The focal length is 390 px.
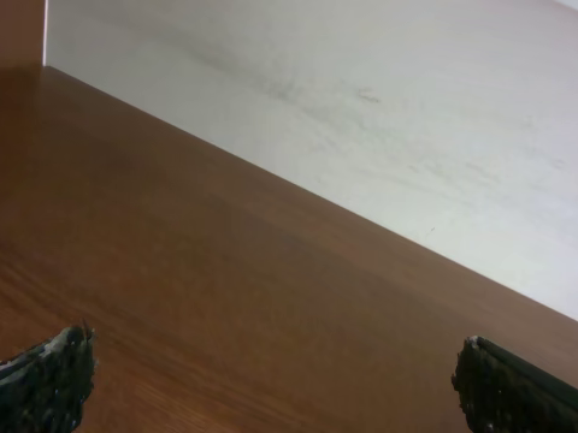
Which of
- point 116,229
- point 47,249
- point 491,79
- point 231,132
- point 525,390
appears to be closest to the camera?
point 525,390

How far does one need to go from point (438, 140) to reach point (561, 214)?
205mm

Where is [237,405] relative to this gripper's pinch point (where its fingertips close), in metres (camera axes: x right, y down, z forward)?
(-0.034, 0.100, 0.180)

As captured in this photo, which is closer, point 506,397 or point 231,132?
point 506,397

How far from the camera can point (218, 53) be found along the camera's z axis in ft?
1.906

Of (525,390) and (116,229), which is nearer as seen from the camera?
(525,390)

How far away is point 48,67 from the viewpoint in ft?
2.128

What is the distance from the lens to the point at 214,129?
0.629 meters

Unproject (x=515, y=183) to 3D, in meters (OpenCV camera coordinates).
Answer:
(0.323, -0.047, 0.558)

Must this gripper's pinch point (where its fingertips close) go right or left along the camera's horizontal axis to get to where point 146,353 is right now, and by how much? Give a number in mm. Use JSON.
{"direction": "left", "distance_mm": 101}

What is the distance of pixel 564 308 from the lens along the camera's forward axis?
0.614 m

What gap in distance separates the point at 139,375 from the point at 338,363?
16.9cm

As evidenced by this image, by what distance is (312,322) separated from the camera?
1.239 feet

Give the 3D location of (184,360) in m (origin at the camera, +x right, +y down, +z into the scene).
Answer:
(-0.078, 0.107, 0.288)

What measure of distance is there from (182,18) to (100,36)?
14.7 cm

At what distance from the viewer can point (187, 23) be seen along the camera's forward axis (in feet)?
1.883

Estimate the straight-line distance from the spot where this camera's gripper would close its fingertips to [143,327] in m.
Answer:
0.236

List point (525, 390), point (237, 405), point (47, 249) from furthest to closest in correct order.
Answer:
point (47, 249), point (237, 405), point (525, 390)

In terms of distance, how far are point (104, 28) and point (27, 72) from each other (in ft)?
0.455

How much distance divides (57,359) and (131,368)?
21.1cm

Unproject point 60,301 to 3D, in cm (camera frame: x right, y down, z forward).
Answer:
(-17.1, 6.4, 28.8)

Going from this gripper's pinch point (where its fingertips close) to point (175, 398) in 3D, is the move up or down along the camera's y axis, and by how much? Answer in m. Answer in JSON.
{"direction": "down", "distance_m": 0.089}

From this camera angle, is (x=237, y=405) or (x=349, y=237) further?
(x=349, y=237)

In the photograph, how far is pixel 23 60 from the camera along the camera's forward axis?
61.2 cm

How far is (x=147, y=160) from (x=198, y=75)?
17.4 centimetres

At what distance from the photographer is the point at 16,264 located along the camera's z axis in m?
0.300

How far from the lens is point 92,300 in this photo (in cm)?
30.0
